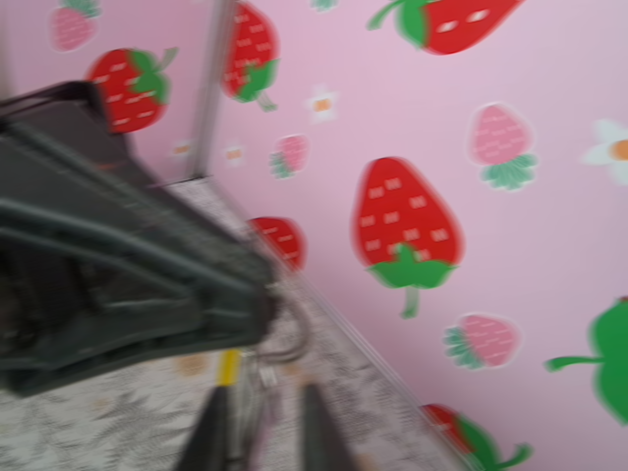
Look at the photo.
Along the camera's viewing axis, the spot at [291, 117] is seven hundred fourteen millimetres out.
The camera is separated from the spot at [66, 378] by one hundred one millimetres.
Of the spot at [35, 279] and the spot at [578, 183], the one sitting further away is the spot at [578, 183].
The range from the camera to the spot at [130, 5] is six hundred eighteen millimetres.
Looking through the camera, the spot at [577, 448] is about five hundred twenty-nine millimetres away.
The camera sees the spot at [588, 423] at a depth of five hundred sixteen millimetres.
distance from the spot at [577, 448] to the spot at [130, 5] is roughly eight hundred sixty-five millimetres
